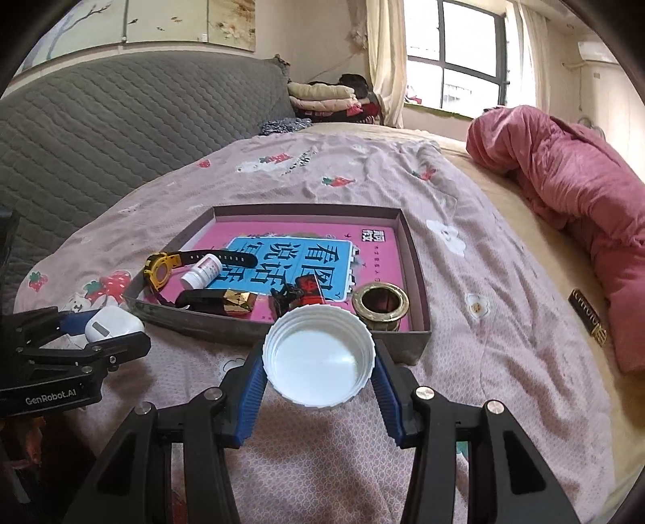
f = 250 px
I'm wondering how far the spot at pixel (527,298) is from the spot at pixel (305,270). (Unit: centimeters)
Close to 27.7 centimeters.

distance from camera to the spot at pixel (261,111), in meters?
Approximately 1.197 meters.

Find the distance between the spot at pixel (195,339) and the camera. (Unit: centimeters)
21.3 centimeters, roughly.

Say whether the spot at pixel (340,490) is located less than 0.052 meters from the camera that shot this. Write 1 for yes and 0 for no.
0

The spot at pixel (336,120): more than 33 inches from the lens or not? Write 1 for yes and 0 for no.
1

